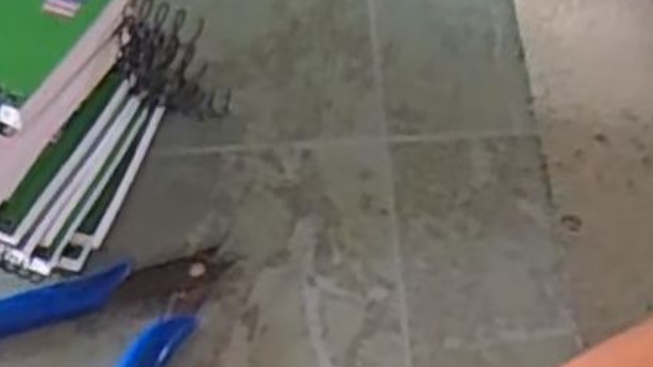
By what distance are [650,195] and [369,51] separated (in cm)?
114.9

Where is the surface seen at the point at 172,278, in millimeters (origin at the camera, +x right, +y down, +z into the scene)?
(-58, 36, 419)

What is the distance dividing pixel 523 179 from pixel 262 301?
118 mm

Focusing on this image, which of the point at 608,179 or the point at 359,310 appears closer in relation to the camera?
the point at 359,310

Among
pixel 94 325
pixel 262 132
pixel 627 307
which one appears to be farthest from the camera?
pixel 627 307

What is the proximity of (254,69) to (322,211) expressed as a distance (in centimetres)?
8.2

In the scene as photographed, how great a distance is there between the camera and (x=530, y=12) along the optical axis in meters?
1.712

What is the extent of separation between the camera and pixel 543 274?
16.73 inches

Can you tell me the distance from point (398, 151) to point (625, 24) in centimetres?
135.3

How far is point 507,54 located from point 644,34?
1.295 m

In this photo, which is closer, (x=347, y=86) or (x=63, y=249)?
(x=63, y=249)

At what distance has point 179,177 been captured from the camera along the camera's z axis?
0.453m

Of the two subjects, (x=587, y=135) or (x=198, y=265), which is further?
(x=587, y=135)

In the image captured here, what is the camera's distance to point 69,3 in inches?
14.71

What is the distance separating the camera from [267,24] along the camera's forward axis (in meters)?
0.499

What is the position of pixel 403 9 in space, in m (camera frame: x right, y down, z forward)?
(0.035, -0.078, 0.502)

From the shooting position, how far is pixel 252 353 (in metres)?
0.407

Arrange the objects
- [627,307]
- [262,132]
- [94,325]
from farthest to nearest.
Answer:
1. [627,307]
2. [262,132]
3. [94,325]

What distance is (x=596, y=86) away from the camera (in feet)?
5.323

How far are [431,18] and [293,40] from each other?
63 millimetres

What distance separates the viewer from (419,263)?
1.409 ft

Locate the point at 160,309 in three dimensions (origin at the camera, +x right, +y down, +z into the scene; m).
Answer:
(-0.061, 0.047, 0.413)

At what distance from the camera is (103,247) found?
42.8 centimetres
